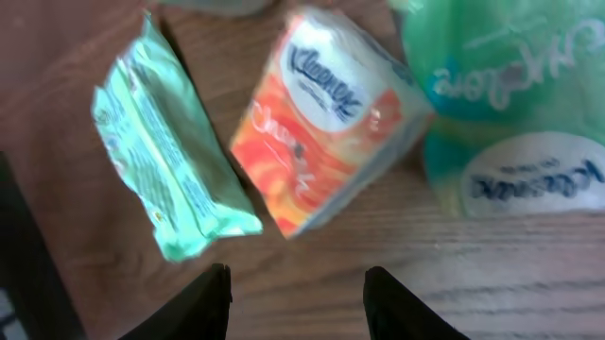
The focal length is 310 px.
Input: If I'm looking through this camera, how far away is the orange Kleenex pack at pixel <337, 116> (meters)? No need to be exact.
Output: about 0.09 m
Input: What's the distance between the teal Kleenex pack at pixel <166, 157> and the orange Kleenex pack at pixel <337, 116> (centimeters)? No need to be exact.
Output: about 10 cm
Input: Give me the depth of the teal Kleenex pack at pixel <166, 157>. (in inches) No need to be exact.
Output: about 6 in
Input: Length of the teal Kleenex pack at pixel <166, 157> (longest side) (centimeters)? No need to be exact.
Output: about 11 cm
